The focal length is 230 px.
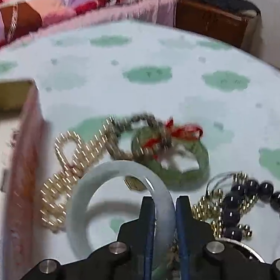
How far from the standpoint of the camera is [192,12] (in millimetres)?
1397

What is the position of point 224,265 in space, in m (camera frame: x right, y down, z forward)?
(0.027, 0.041, 0.063)

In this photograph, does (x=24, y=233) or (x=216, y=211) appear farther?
(x=216, y=211)

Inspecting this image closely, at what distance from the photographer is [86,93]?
0.850 feet

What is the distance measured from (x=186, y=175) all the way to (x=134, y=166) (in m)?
0.056

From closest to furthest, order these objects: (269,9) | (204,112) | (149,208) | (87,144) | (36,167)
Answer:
(149,208), (36,167), (87,144), (204,112), (269,9)

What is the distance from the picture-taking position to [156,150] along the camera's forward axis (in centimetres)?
18.3

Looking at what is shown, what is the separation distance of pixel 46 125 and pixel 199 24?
4.990ft

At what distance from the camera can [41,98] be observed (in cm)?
25.1

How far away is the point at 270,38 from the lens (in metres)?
1.475

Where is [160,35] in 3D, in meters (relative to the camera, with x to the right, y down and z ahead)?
(0.034, -0.189, 0.383)

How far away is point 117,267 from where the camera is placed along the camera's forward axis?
69 mm

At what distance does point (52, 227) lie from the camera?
0.145m

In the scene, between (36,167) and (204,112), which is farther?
(204,112)

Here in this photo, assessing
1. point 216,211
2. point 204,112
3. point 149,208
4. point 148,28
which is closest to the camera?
point 149,208

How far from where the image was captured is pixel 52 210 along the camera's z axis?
0.150 meters

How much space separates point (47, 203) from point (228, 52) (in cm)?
36.1

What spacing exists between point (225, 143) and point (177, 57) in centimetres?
17.9

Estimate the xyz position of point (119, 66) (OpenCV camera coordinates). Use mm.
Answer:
(-29, -101, 304)

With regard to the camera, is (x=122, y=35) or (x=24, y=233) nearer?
(x=24, y=233)

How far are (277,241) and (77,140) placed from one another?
191 millimetres

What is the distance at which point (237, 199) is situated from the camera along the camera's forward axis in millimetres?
153
